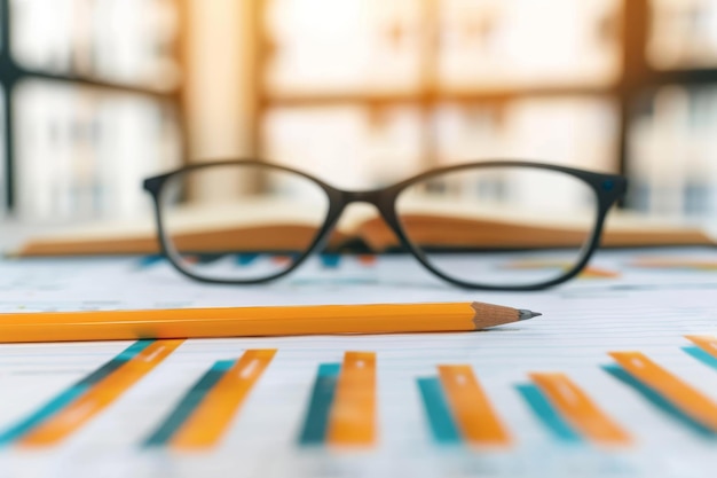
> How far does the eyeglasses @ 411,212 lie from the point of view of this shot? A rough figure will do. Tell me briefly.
Close to 303 millimetres.
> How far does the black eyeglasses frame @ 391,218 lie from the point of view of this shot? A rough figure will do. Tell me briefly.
Close to 263 millimetres.
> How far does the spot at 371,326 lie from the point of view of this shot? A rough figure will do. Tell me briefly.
Close to 195 millimetres.
